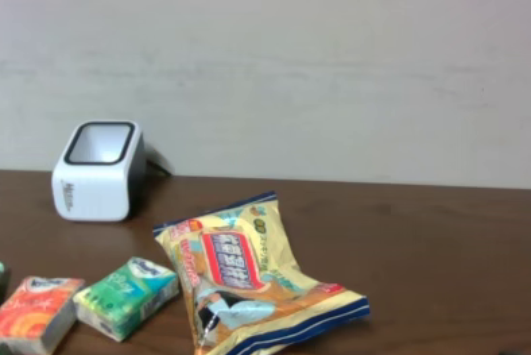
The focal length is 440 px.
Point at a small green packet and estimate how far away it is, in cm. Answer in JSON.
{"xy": [134, 297], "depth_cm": 34.2}
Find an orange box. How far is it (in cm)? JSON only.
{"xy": [33, 317], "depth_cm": 32.1}
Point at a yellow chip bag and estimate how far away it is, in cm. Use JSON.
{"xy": [248, 284], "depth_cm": 34.7}
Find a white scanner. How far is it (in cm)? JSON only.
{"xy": [100, 172], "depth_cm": 48.3}
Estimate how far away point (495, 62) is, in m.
0.508
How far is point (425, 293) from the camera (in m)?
0.387
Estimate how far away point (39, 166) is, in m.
0.645
